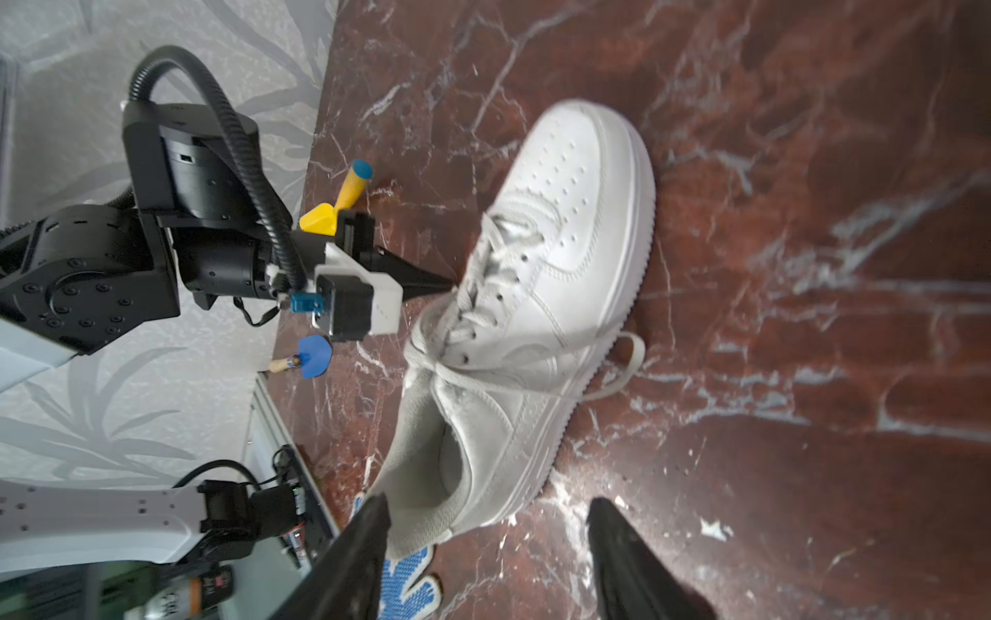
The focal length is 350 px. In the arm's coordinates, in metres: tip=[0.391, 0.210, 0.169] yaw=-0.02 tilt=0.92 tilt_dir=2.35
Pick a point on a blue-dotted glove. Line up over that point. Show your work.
Blue-dotted glove: at (411, 595)
Going straight down, the gripper lands at: (658, 426)
Offset right in the image ≈ -0.243 m
Offset up in the image ≈ -0.183 m
Image right, in the arm's axes = (cos(yaw), sin(yaw)) = (cos(-0.02), sin(-0.02)) = (1.000, -0.020)
Image up, in the arm's axes = (-sin(yaw), cos(yaw)) = (0.020, 1.000)
Move = offset right × image right + offset up × image up = -0.243 × (1.000, -0.020) + (-0.183) × (0.020, 1.000) = (-0.247, -0.178) m
New position = tip + move = (0.391, 0.210) + (-0.247, -0.178) = (0.144, 0.032) m
Length of the move = √((-0.247)² + (-0.178)²) = 0.304 m
Lined up to begin with (within 0.02 m)? 0.304 ≥ 0.02, so no
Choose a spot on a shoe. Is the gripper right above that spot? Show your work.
Shoe: at (511, 343)
Going straight down, the gripper lands at: (658, 426)
Offset right in the image ≈ -0.053 m
Offset up in the image ≈ 0.046 m
Image right, in the arm's axes = (cos(yaw), sin(yaw)) = (cos(-0.02), sin(-0.02)) = (1.000, -0.020)
Image up, in the arm's axes = (-sin(yaw), cos(yaw)) = (0.020, 1.000)
Move = offset right × image right + offset up × image up = -0.053 × (1.000, -0.020) + 0.046 × (0.020, 1.000) = (-0.052, 0.047) m
New position = tip + move = (0.391, 0.210) + (-0.052, 0.047) = (0.339, 0.257) m
Length of the move = √((-0.052)² + 0.047²) = 0.070 m
Lined up (within 0.02 m)? 0.070 ≥ 0.02, so no
